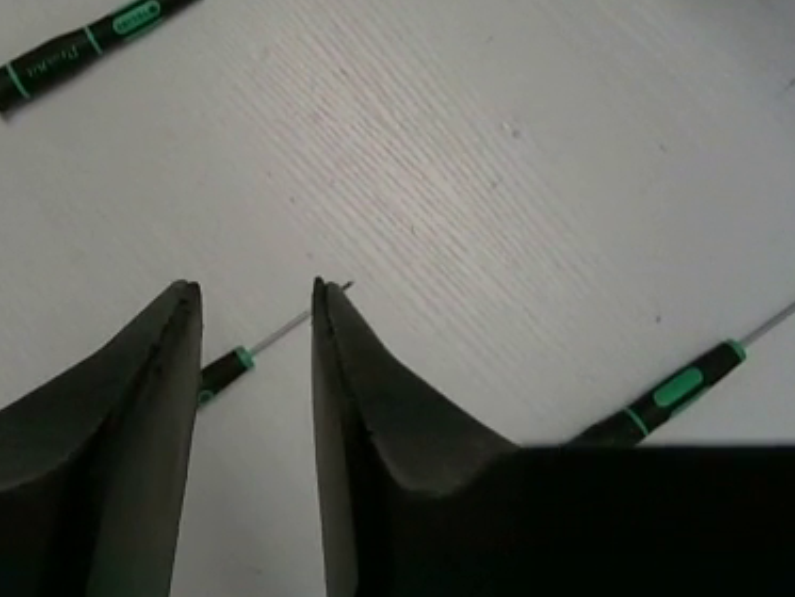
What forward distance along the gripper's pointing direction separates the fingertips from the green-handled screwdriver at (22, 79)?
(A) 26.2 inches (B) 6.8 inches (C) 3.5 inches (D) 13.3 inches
B

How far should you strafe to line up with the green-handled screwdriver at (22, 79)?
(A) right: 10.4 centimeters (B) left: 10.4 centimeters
B

